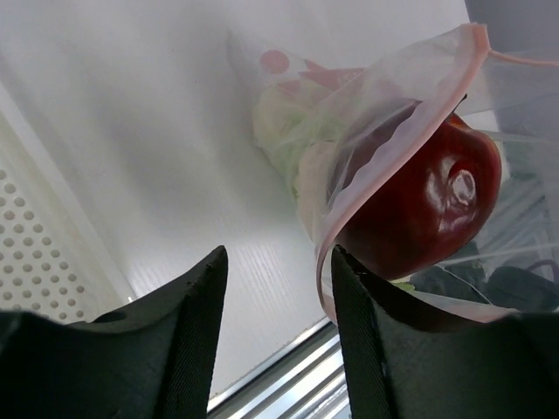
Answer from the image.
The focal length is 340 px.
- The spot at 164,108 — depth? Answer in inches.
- The camera is 12.2 in from the spot at 164,108.
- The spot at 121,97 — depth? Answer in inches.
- The camera is 11.6 in from the spot at 121,97.
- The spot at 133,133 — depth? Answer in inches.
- The camera is 11.8 in from the spot at 133,133.
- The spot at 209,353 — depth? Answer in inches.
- The camera is 4.3 in from the spot at 209,353.
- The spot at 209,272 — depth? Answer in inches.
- The camera is 4.4 in from the spot at 209,272.
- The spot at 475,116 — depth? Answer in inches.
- The camera is 20.6 in from the spot at 475,116.
